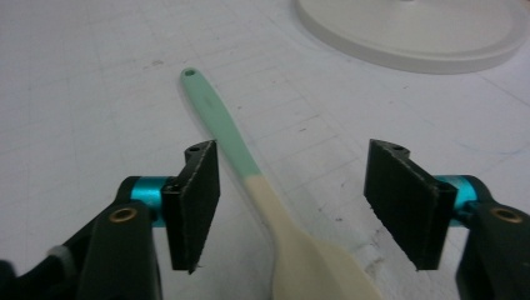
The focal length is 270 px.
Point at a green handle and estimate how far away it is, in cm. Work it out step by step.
Position in the image: (206, 103)
Opposite edges: (209, 129), (230, 116)
Size in the image = √((230 - 209)² + (129 - 116)²) = 25 px
Physical size ≈ 1.6 cm
Distance from the camera = focal length · physical size / size in the image = 270 · 1.6 / 25 = 17.3 cm
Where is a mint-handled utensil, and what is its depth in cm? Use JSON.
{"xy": [319, 274], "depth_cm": 11.5}
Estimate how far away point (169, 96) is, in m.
0.19
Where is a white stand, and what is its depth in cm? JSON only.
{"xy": [436, 36], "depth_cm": 21.4}
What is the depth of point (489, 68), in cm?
20.8
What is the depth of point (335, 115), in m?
0.18
